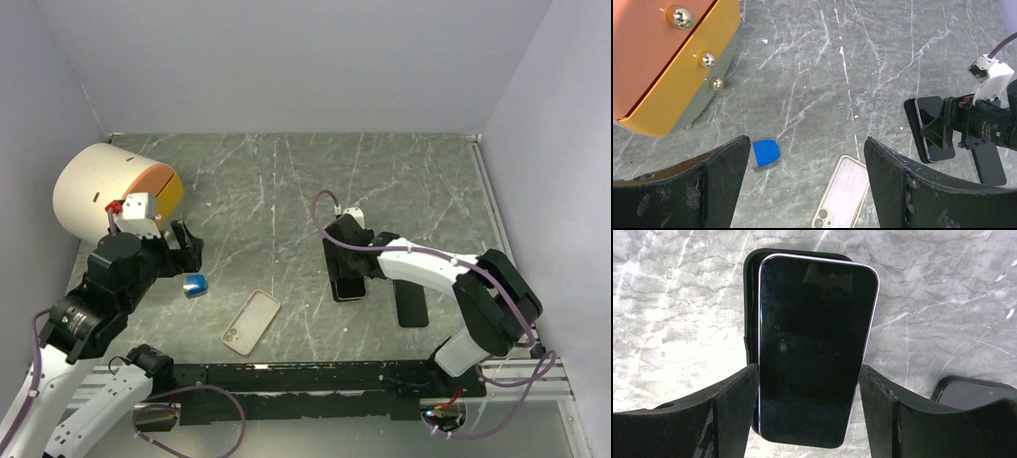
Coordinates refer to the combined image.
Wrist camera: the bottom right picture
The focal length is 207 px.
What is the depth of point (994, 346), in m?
0.171
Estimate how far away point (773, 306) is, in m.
0.133
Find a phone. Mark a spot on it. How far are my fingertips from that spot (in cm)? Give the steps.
Where the fingertips would meet: at (810, 369), depth ~ 14.9 cm
Phone: at (815, 339), depth ~ 14.1 cm
Forward = object depth - fingertip depth = 14.1 - 14.9 = -0.8 cm
Right of the fingertips ~ 0.4 cm
Down from the fingertips ~ -2.1 cm
Distance = sqrt(forward**2 + right**2 + down**2) = sqrt((-0.8)**2 + 0.4**2 + (-2.1)**2) = 2.3 cm
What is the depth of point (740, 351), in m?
0.164
